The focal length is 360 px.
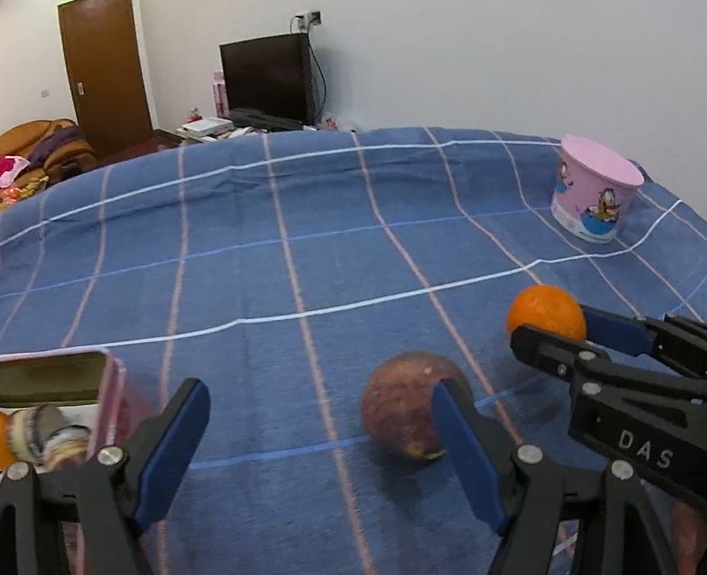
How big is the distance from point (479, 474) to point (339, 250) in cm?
22.4

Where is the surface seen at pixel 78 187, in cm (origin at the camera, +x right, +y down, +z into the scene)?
(-29.4, -11.1, 28.3)

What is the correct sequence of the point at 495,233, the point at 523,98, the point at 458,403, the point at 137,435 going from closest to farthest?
the point at 137,435 < the point at 458,403 < the point at 495,233 < the point at 523,98

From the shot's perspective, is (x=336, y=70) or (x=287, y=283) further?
(x=336, y=70)

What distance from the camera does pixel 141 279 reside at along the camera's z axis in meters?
0.25

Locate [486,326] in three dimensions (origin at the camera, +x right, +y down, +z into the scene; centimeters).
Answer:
(8.7, 2.5, 21.6)

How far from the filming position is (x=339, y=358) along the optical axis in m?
0.20

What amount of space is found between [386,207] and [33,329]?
1.107 ft

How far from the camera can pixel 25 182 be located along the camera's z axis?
1757 millimetres

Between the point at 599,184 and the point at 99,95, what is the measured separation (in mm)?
4429

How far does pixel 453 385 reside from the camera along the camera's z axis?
108 millimetres

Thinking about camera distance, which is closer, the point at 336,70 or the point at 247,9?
the point at 336,70

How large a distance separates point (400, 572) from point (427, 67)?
1.32m

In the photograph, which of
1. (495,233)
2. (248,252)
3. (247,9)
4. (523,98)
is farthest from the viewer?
(247,9)

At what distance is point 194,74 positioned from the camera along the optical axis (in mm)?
2296

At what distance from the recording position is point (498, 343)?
204 mm

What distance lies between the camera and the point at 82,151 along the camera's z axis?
220.5 cm

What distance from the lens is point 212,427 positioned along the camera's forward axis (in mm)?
159

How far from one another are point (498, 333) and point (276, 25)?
1.92 m

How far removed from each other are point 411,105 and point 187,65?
7.539ft

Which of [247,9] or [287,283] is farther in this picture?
[247,9]

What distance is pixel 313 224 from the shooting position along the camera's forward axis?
305 millimetres

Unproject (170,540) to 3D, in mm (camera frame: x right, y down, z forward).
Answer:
(-78, 113, 110)
